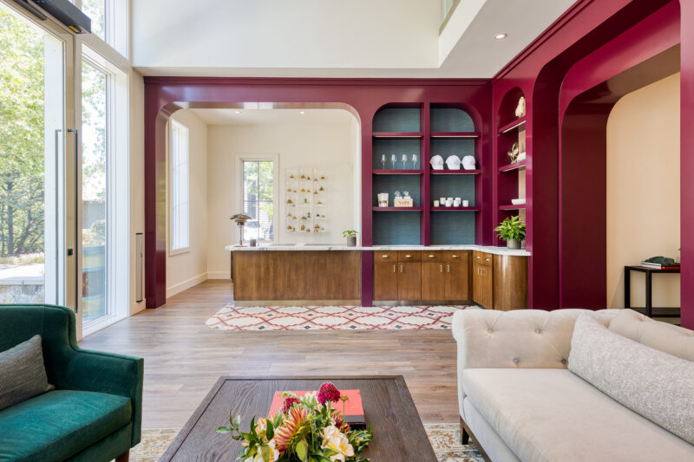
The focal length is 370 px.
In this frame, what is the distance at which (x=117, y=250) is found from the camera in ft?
15.1

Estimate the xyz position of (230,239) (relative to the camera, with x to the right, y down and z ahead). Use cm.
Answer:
(-252, 19, 793)

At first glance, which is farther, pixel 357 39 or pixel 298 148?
pixel 298 148

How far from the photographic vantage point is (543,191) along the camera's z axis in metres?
4.03

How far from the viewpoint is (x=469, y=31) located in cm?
376

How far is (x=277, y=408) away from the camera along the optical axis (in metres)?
1.41

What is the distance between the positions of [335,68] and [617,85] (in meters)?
3.08

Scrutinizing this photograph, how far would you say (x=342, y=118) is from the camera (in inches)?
296

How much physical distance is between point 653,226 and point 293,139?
6.29m

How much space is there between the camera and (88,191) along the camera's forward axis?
13.4 feet

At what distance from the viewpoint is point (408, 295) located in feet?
16.9

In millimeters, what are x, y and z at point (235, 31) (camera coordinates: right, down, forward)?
(-1429, -2558, 4707)

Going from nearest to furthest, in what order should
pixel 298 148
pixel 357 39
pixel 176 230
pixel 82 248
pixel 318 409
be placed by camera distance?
pixel 318 409 → pixel 82 248 → pixel 357 39 → pixel 176 230 → pixel 298 148

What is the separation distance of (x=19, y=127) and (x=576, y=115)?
17.1ft

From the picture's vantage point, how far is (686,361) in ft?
4.25

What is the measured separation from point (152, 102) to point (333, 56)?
101 inches

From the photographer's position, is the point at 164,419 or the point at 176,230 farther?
the point at 176,230

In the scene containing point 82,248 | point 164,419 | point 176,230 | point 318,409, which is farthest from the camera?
point 176,230

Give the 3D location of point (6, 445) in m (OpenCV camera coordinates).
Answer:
(-1.14, 0.72, 1.23)

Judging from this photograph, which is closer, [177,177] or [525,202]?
[525,202]

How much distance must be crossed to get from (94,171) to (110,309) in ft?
5.54

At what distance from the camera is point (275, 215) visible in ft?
26.1

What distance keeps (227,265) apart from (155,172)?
328 centimetres
